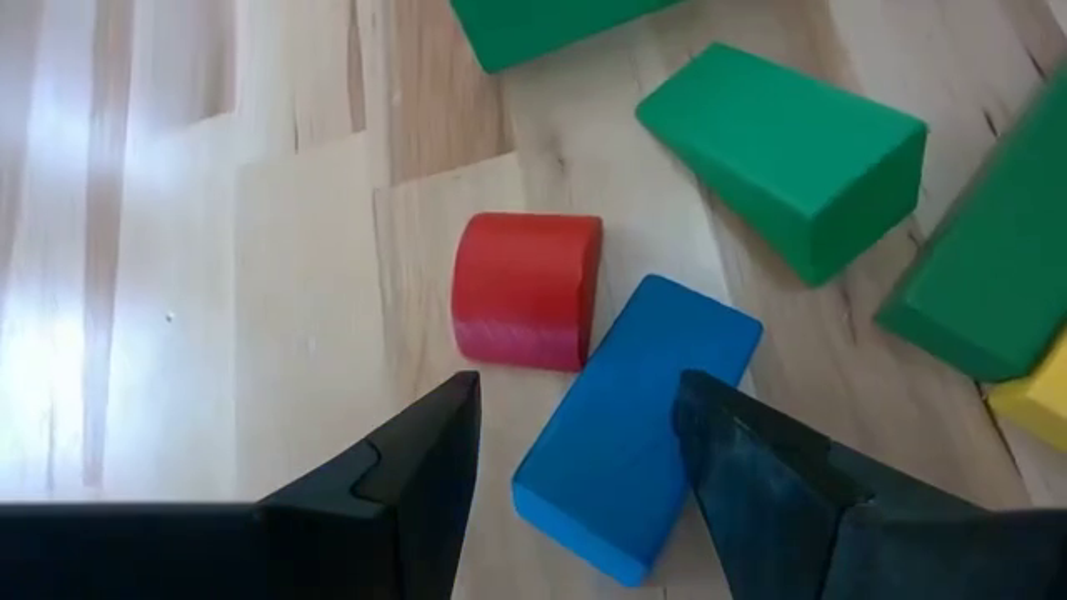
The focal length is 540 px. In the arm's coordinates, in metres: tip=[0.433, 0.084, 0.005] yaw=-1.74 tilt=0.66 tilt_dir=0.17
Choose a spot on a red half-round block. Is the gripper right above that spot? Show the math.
Red half-round block: at (525, 289)
Where the gripper would land: (590, 401)
Error right in the image ~ -0.012 m
Error up in the image ~ 0.023 m
Image right, in the arm's axes = (cos(yaw), sin(yaw)) = (cos(-1.74), sin(-1.74)) = (-0.168, -0.986)
Image up, in the arm's axes = (-sin(yaw), cos(yaw)) = (0.986, -0.168)
Move = error right * image right + error up * image up = -0.012 * (-0.168, -0.986) + 0.023 * (0.986, -0.168) = (0.025, 0.008) m
Target = tip + move = (0.433, 0.084) + (0.025, 0.008) = (0.458, 0.092) m
Distance to move = sqrt(0.025**2 + 0.008**2) = 0.026 m
Lined up (within 0.02 m)? 0.026 >= 0.02, so no
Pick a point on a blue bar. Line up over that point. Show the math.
Blue bar: at (634, 424)
Where the gripper would land: (590, 401)
Error right in the image ~ 0.009 m
Error up in the image ~ -0.005 m
Image right, in the arm's axes = (cos(yaw), sin(yaw)) = (cos(-1.74), sin(-1.74)) = (-0.168, -0.986)
Image up, in the arm's axes = (-sin(yaw), cos(yaw)) = (0.986, -0.168)
Move = error right * image right + error up * image up = 0.009 * (-0.168, -0.986) + (-0.005) * (0.986, -0.168) = (-0.006, -0.008) m
Target = tip + move = (0.433, 0.084) + (-0.006, -0.008) = (0.427, 0.076) m
Distance to move = sqrt((-0.006)**2 + (-0.008)**2) = 0.010 m
Lined up before moving (within 0.02 m)? 0.010 < 0.02, so yes
